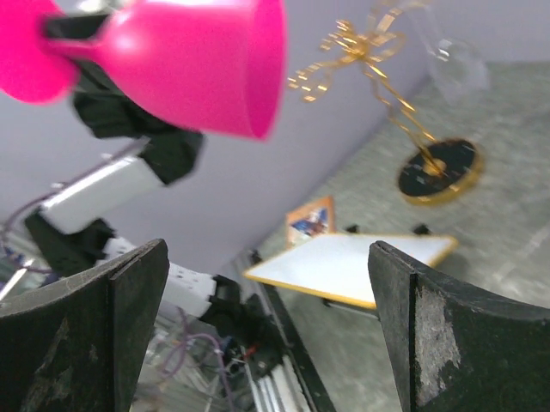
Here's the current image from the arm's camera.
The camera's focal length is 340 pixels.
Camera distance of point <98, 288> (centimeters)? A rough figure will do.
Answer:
Looks like 9 cm.
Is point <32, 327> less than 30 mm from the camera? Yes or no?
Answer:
no
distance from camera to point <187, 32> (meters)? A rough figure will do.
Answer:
0.16 m, roughly.
